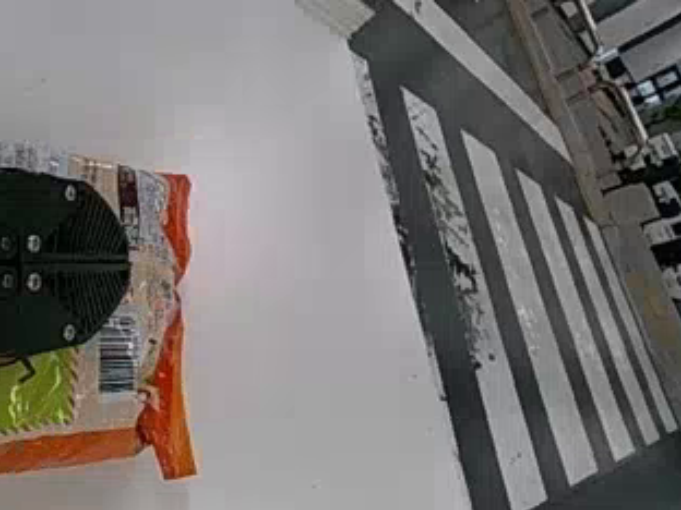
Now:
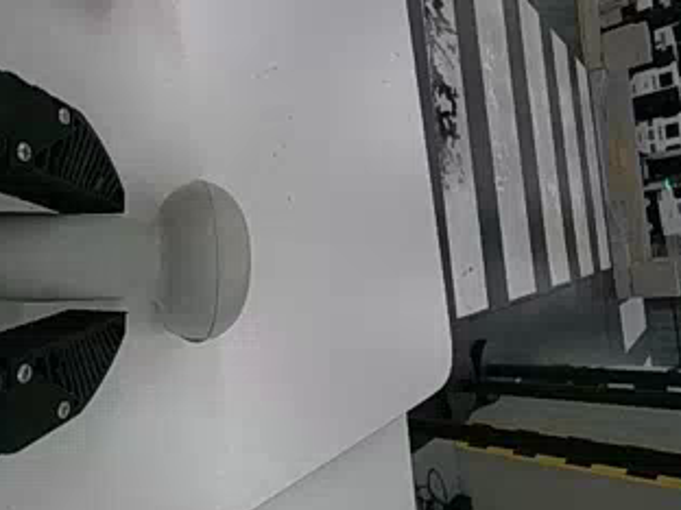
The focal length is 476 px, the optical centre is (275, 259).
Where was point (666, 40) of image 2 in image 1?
[668, 193]
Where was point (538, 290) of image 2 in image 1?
[600, 469]
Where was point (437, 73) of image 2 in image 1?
[453, 254]
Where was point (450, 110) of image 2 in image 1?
[471, 287]
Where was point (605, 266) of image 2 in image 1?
[671, 429]
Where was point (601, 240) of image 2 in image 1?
[657, 398]
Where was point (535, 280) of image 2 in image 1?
[595, 456]
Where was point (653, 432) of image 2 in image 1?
out of view
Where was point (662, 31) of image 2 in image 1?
[661, 186]
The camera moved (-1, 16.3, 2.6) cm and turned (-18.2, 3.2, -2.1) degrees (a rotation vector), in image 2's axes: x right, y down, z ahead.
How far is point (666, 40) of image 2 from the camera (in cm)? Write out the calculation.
Same point in image 1: (668, 193)
Lens distortion: small
Without the rotation = (668, 193) rotated by (18.2, -3.2, 2.1) degrees = (664, 49)
Disparity in y = 49 - 40 = 9 px, too small to triangulate
Depth: about 670.8 cm
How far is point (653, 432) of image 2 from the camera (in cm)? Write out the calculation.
Same point in image 1: out of view, so can't triangulate
Depth: about 181.3 cm
